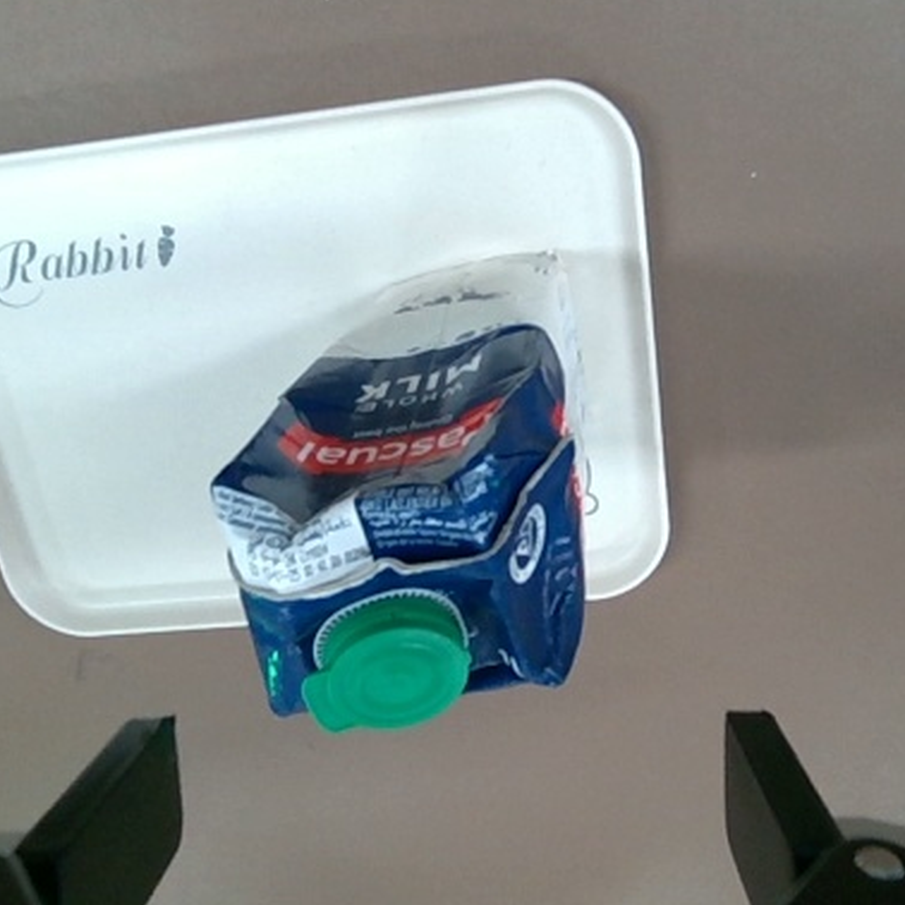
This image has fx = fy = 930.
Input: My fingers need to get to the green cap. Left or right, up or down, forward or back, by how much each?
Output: left 1.3 cm, up 0.3 cm, forward 2.4 cm
